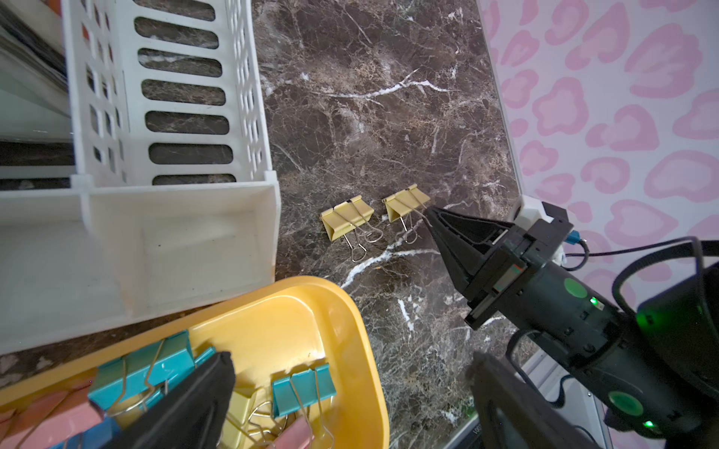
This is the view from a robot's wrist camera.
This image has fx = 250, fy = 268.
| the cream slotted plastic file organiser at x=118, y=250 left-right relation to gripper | left |
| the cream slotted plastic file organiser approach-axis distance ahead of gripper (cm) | 5 |
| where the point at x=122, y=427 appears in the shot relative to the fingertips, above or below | below |
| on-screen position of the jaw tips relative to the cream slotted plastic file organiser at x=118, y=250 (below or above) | below |
